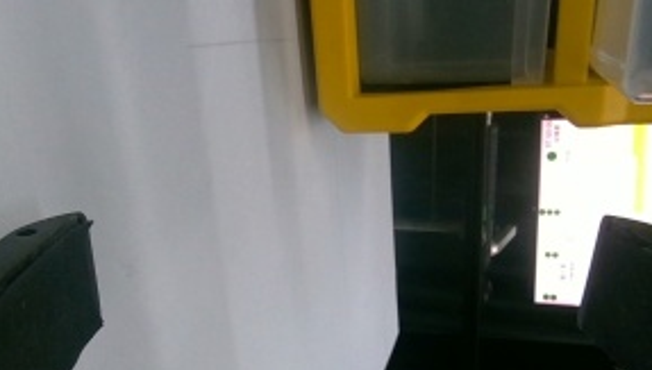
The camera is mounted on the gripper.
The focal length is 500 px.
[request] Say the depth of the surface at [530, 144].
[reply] 140.9 centimeters.
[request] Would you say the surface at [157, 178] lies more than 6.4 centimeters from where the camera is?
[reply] Yep.
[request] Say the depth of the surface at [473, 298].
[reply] 128.9 centimeters.
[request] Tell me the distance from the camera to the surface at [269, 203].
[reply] 20.8 centimeters.
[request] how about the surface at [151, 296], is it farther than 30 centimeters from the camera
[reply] Nope.
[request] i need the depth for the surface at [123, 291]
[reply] 12.5 centimeters.
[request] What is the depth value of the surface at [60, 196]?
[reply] 10.6 centimeters.
